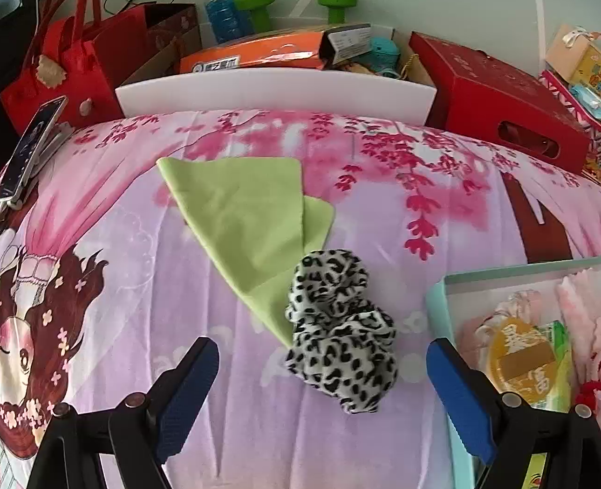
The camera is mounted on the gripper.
Prompt: How far from the camera would you say pixel (388, 38) is (inches)? No need to be exact.
Response: 18 inches.

Prompt: What's the distance to pixel (475, 259) from the camera position (inches)? No need to be exact.
Response: 8 inches.

Prompt: the camera and pixel (112, 457) less than 2.2 inches apart? Yes or no?
Response: No.

